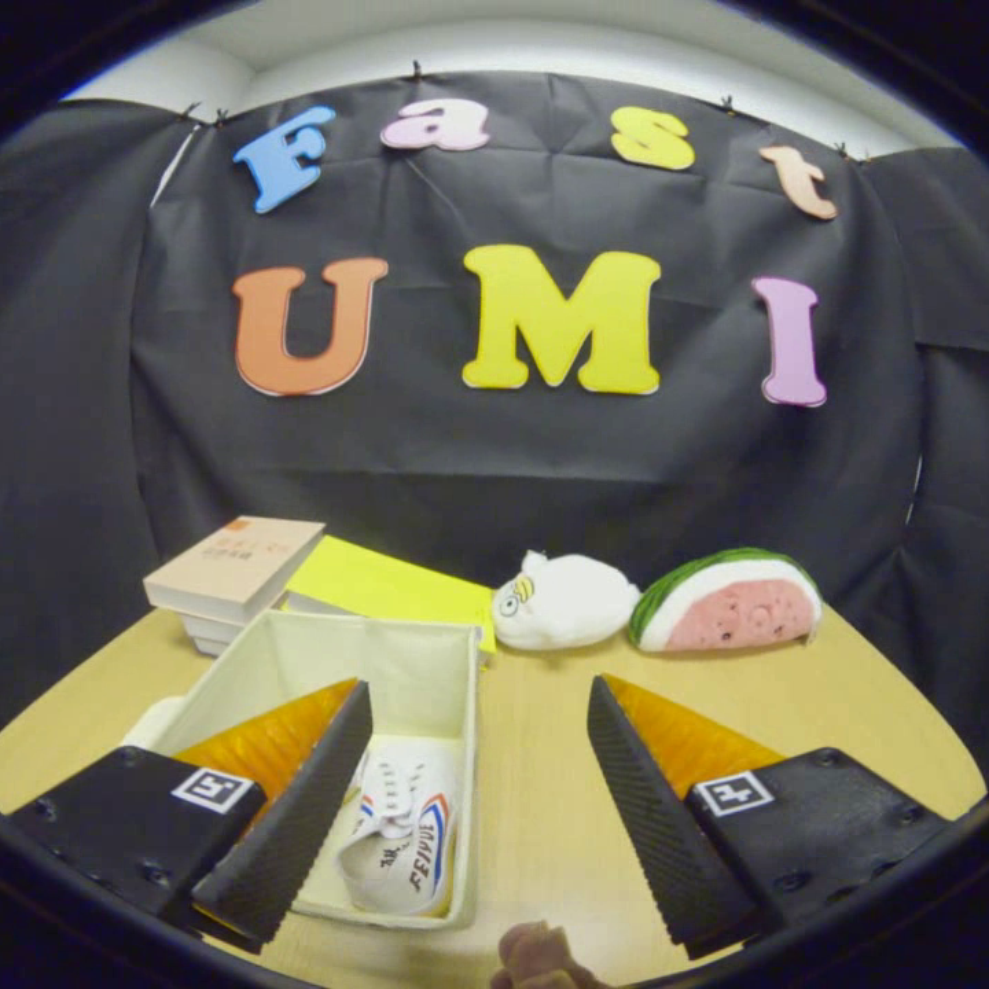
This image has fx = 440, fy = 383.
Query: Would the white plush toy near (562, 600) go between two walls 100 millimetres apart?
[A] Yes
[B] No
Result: [B]
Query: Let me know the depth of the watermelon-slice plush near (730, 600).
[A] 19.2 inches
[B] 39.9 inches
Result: [A]
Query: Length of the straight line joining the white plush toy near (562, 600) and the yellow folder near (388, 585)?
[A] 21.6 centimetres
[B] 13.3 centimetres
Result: [A]
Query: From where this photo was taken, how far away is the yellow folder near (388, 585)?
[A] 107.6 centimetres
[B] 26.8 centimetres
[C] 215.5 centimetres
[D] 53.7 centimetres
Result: [D]
